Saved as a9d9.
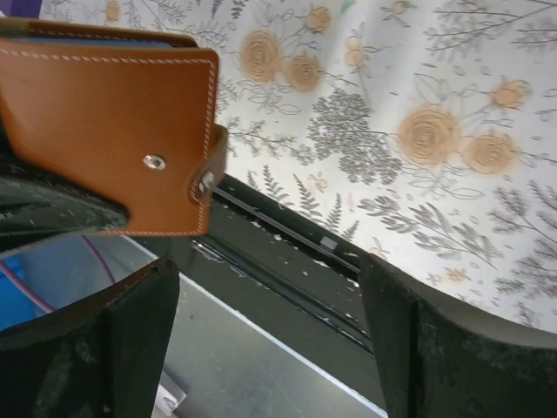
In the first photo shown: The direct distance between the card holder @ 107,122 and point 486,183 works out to 24 cm.
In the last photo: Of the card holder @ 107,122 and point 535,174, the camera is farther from point 535,174.
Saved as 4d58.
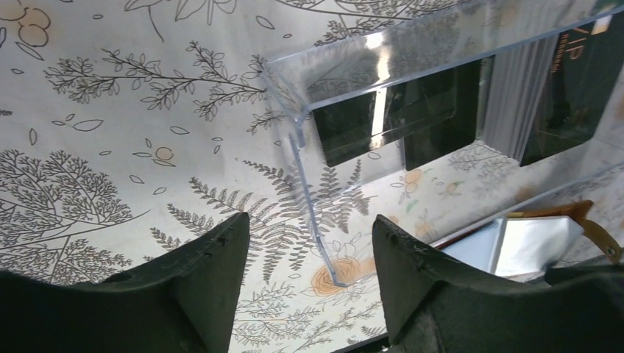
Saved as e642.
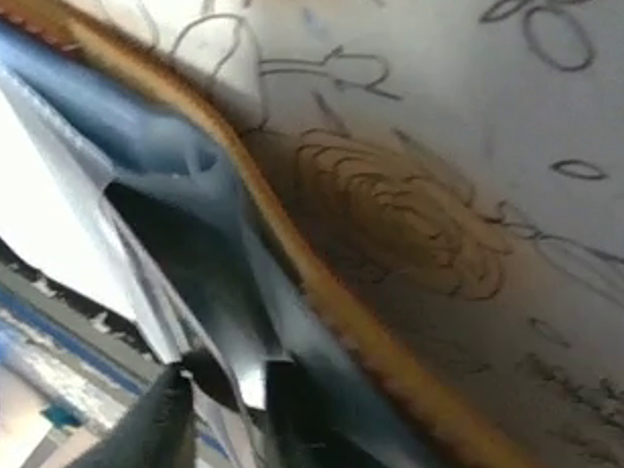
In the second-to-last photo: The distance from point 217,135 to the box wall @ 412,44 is 11 cm.
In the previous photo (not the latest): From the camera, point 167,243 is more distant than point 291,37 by 4 cm.
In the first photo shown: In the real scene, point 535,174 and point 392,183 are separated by 9 cm, point to point.
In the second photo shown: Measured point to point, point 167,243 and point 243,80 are 10 cm apart.
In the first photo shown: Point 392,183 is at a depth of 29 cm.
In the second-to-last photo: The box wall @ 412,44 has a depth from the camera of 16 cm.
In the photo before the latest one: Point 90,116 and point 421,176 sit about 19 cm from each other.
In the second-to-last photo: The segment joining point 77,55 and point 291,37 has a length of 9 cm.
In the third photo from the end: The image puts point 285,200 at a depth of 35 cm.
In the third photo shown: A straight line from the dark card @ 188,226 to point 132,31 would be 3 cm long.
